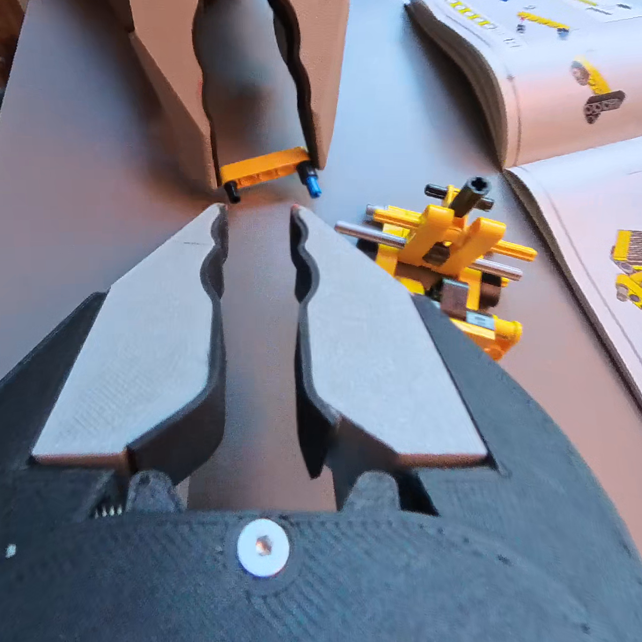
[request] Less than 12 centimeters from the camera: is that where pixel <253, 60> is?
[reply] no
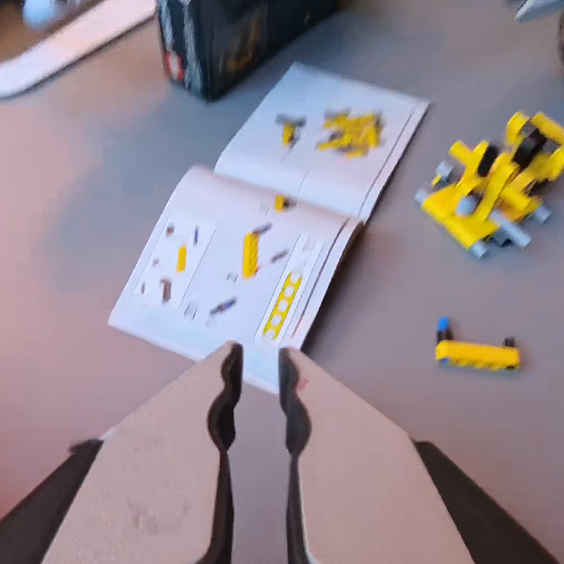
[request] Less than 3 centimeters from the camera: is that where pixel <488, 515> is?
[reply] no
